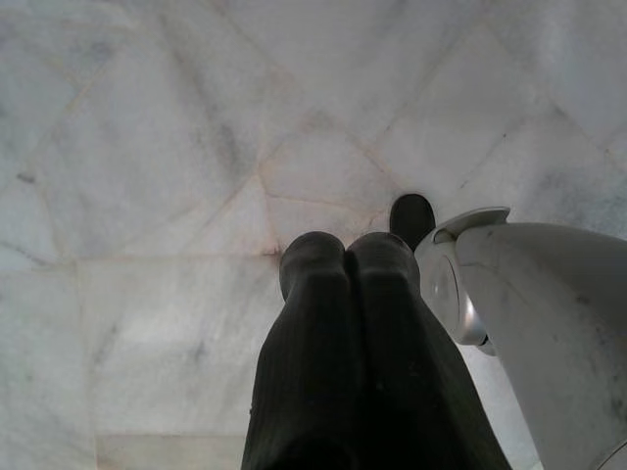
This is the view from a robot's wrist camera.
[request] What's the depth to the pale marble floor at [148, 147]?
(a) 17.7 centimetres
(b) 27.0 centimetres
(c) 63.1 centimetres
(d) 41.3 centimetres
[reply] (c)
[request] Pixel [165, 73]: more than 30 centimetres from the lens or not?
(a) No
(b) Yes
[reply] (b)
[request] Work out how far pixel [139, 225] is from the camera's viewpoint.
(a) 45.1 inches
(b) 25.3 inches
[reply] (b)
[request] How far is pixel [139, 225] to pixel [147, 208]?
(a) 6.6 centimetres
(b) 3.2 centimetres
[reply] (b)
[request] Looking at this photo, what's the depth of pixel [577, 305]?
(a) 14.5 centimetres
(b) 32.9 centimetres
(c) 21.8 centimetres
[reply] (a)
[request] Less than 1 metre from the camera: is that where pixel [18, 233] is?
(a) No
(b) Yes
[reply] (b)
